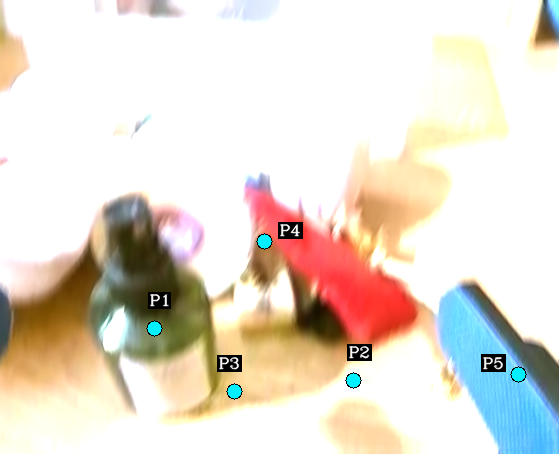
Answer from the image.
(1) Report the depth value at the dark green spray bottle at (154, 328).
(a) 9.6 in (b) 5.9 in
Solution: b
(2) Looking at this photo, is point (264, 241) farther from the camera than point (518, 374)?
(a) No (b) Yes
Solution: b
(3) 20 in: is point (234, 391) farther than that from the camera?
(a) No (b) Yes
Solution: a
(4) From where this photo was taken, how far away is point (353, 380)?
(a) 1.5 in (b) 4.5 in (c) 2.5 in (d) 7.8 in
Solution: d
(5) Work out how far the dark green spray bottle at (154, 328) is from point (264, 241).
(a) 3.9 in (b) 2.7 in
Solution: a
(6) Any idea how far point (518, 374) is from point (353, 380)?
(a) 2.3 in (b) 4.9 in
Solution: b
